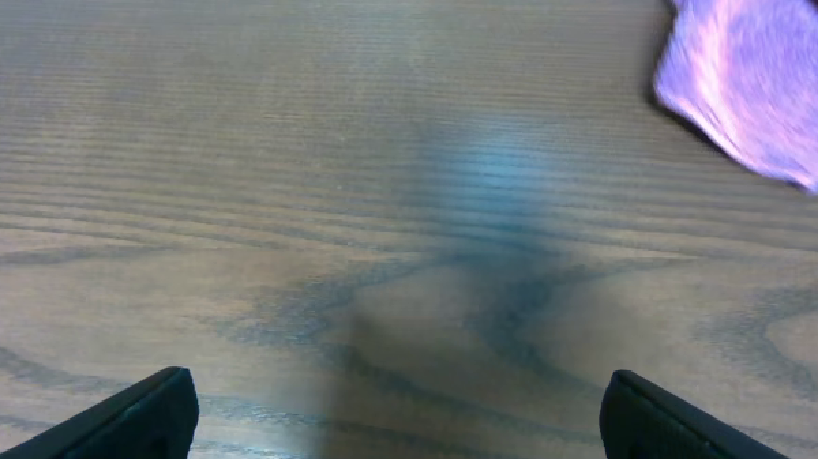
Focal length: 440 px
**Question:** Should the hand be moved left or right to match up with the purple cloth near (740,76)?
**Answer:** right

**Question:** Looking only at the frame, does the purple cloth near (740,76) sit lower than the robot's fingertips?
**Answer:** no

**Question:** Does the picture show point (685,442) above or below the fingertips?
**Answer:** below

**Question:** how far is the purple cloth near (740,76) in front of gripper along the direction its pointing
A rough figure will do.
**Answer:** 0.19 m

